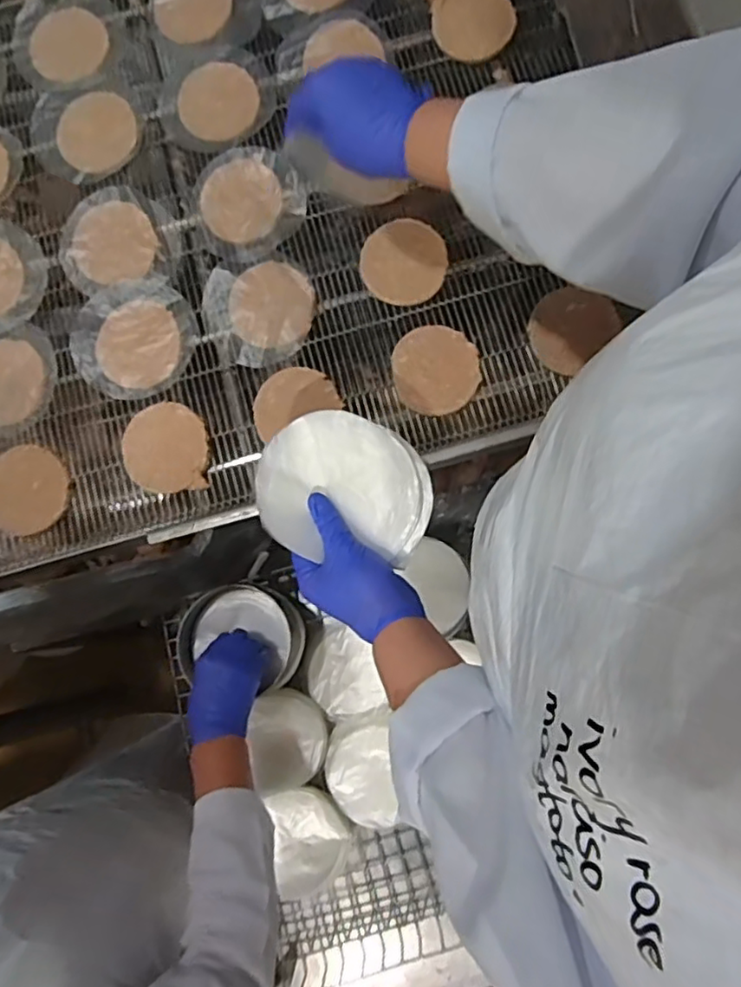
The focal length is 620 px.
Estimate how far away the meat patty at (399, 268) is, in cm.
61.2
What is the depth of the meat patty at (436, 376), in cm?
58.8
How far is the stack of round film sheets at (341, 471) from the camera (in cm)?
50.4
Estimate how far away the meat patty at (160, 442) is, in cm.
59.4
